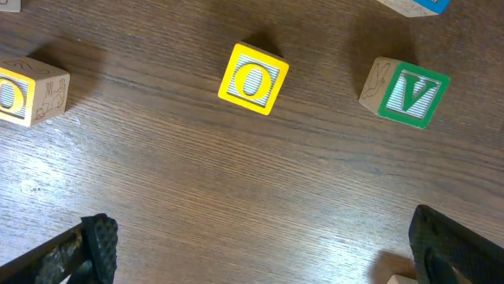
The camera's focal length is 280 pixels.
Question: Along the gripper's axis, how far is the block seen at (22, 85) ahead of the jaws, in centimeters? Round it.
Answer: about 8 cm

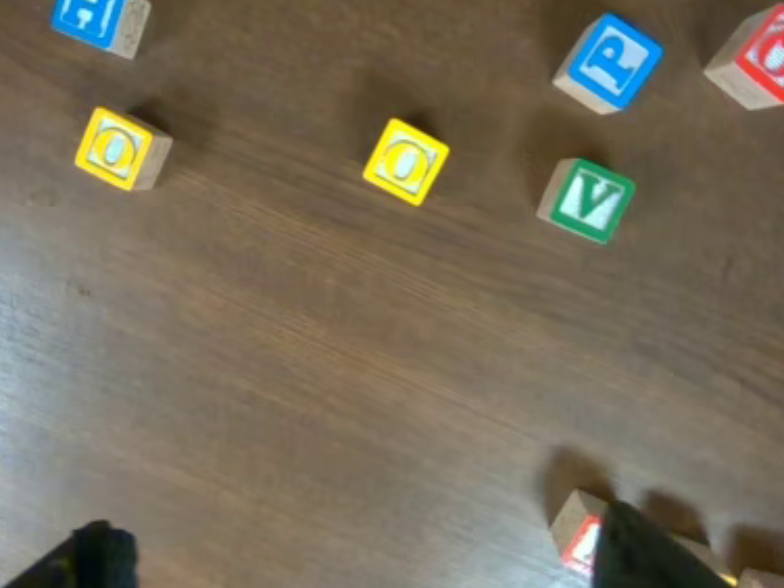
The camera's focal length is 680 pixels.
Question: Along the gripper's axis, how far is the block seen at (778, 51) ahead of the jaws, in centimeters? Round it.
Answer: about 24 cm

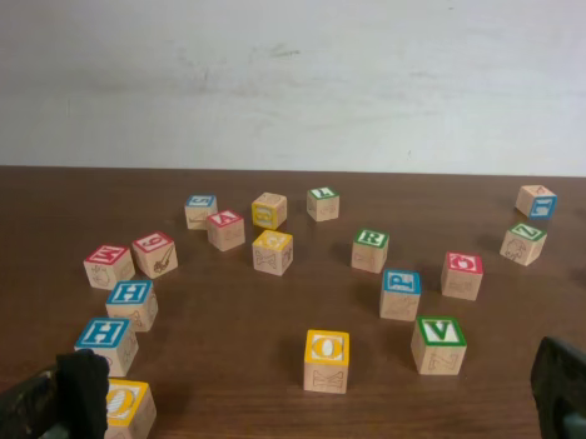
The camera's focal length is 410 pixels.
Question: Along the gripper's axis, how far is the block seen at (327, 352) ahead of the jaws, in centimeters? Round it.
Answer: about 14 cm

